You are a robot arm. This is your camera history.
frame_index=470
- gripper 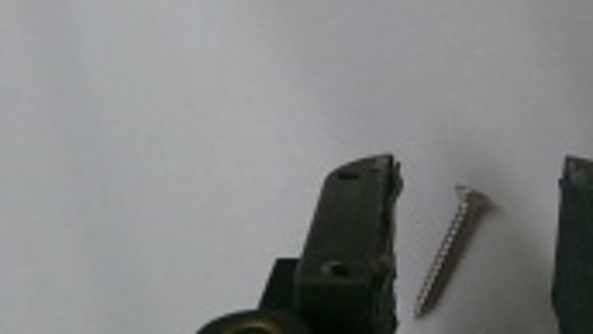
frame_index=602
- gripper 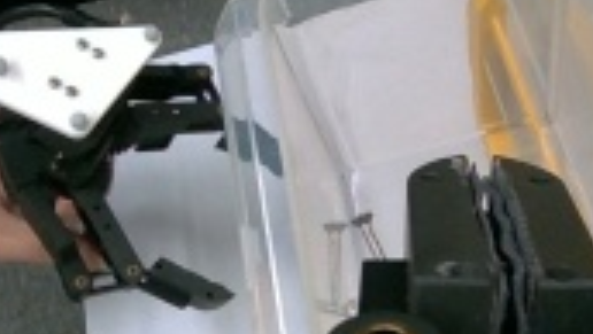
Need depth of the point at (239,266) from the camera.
45.6 cm
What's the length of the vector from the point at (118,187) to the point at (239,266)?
10.3 cm
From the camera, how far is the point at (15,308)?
125.8 cm
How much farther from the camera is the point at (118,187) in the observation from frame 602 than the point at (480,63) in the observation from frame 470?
35.9 cm
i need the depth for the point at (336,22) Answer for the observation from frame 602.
18.0 cm
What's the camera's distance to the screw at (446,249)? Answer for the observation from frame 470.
13.3 cm
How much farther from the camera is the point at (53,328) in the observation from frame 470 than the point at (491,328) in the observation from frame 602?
7.8 cm
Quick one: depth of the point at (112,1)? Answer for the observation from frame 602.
138.6 cm
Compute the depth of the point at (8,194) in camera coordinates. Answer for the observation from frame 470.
16.7 cm
